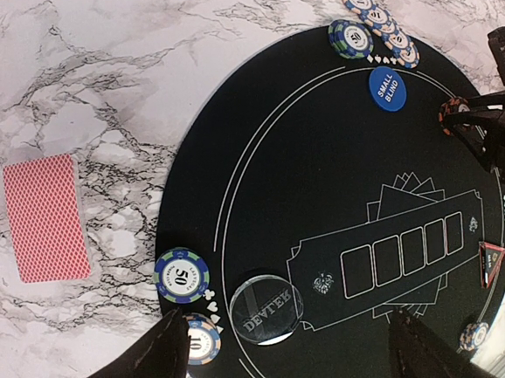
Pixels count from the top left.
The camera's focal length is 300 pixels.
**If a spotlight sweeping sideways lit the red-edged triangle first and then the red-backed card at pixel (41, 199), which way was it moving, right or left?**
left

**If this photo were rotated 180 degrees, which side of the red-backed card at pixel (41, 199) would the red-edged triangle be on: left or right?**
left

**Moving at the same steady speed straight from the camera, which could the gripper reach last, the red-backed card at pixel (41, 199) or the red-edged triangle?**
the red-edged triangle

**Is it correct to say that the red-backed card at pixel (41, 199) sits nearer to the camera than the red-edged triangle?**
yes

